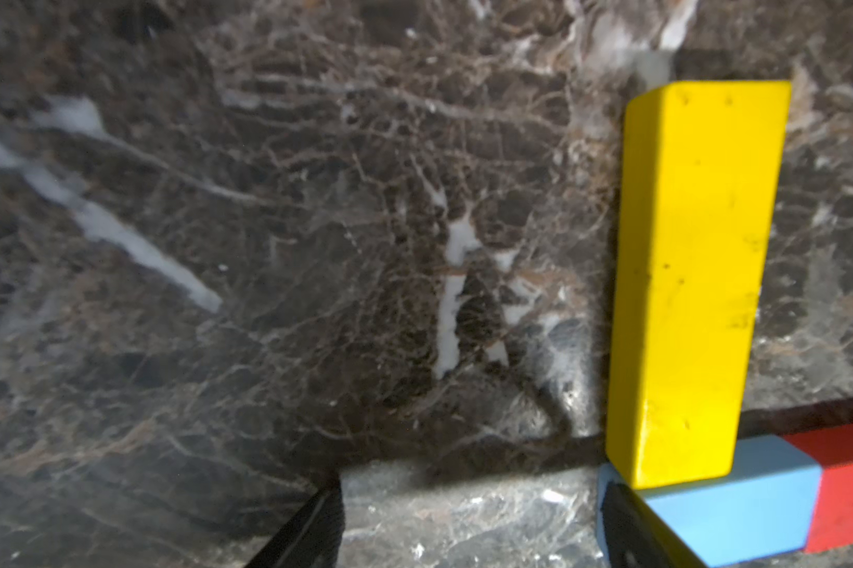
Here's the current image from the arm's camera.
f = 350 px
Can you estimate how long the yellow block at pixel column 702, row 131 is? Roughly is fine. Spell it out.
nine centimetres
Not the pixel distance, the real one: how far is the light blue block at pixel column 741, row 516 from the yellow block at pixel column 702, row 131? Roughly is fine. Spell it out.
ten centimetres
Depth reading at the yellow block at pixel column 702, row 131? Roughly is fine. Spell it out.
seven centimetres
